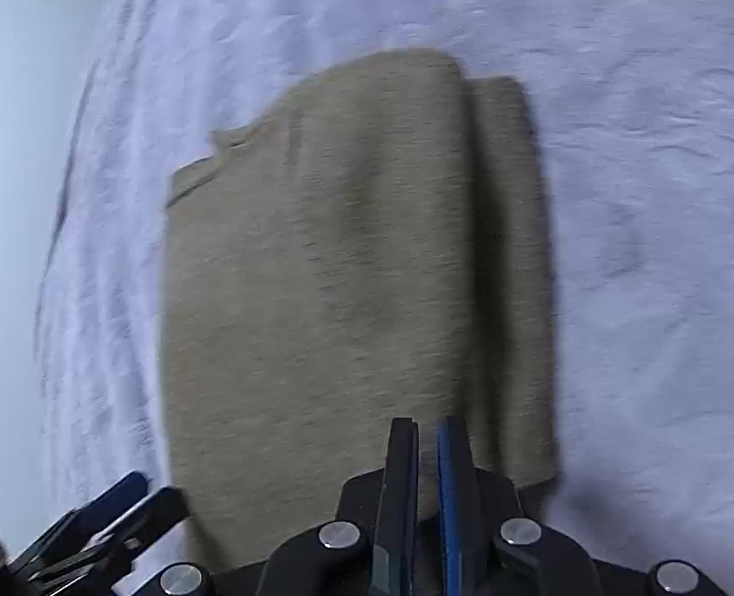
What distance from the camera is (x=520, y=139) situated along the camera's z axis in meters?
0.180

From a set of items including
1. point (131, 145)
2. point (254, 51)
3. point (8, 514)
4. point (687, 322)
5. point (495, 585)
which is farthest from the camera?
point (8, 514)

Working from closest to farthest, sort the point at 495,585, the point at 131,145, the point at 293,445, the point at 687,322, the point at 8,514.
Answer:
the point at 495,585 < the point at 687,322 < the point at 293,445 < the point at 131,145 < the point at 8,514

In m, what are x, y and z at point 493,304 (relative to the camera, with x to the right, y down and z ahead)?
(0.045, 0.002, 0.182)

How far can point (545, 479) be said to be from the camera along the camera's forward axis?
0.160m

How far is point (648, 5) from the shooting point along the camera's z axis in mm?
145

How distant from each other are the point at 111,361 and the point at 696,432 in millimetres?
525

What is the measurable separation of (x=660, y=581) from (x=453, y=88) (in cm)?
18.2

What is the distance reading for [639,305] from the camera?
0.146 m

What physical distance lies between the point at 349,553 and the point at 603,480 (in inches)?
4.30

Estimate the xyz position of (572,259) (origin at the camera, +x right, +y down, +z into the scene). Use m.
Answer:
(0.069, -0.013, 0.165)

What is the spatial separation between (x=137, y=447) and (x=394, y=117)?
390 mm

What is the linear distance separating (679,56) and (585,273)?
0.085m

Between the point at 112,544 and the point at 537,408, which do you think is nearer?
the point at 537,408

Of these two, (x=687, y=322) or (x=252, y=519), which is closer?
(x=687, y=322)

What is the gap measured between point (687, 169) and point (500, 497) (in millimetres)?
119

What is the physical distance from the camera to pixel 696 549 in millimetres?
123

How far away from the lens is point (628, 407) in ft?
0.476

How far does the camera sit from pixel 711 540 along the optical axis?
12.0cm

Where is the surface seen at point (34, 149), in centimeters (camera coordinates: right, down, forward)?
(-134.5, -58.7, 168.4)

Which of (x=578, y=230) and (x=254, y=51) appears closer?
(x=578, y=230)

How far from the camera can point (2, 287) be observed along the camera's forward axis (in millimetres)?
1479

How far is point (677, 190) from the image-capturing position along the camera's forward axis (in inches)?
5.48
